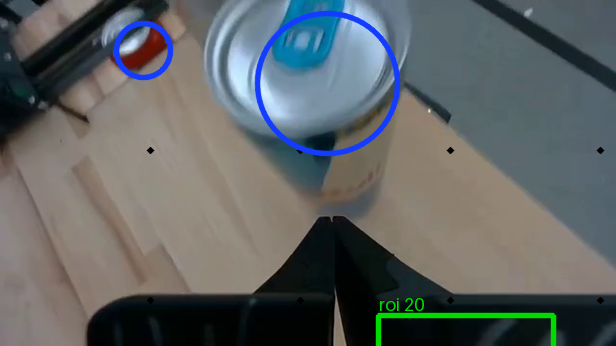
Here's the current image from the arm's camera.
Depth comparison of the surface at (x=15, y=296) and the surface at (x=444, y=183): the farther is the surface at (x=15, y=296).
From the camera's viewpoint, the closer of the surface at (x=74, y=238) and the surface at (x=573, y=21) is the surface at (x=74, y=238).
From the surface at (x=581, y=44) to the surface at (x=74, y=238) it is 176.9 centimeters.
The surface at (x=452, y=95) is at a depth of 128.9 centimeters.
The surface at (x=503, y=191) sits 18.5 centimeters from the camera.
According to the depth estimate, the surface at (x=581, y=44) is 125.9 centimeters from the camera.
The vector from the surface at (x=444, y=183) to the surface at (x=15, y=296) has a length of 50.7 centimeters.
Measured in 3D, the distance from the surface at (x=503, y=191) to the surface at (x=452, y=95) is 125.7 centimeters.
